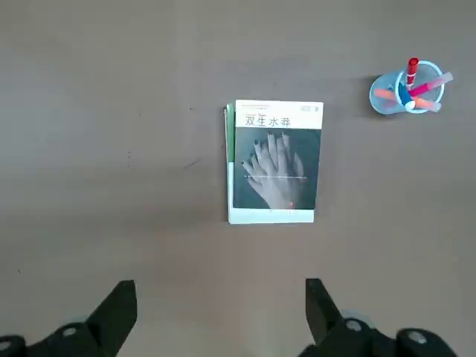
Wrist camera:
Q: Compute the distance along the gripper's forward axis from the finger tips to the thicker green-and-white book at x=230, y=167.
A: Looks like 16.7 inches.
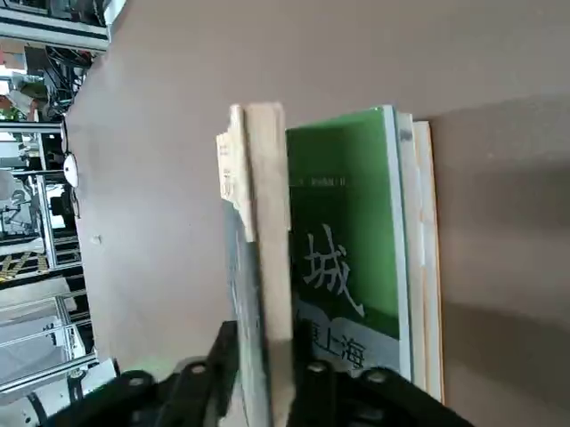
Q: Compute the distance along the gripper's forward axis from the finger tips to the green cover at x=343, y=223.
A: Looks like 1.5 inches.
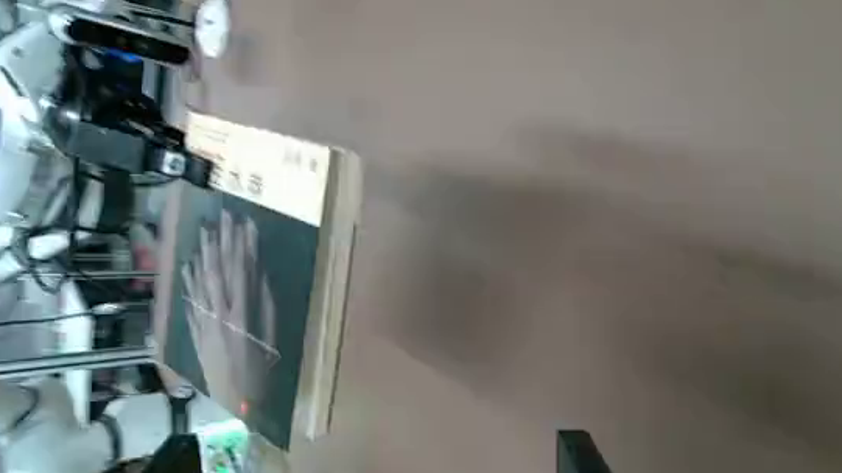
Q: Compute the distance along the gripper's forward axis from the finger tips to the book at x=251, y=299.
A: Looks like 10.8 inches.
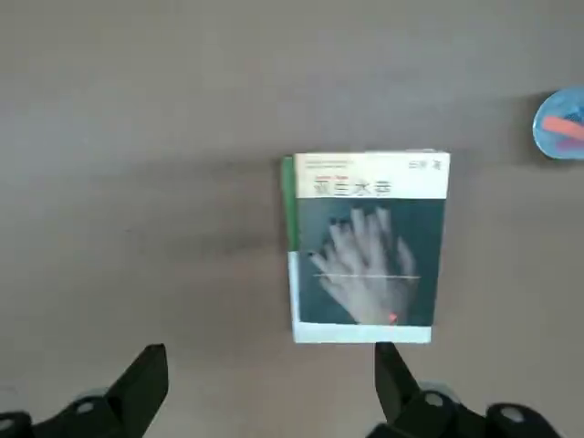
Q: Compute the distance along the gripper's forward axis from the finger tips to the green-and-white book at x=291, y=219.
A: Looks like 10.9 inches.
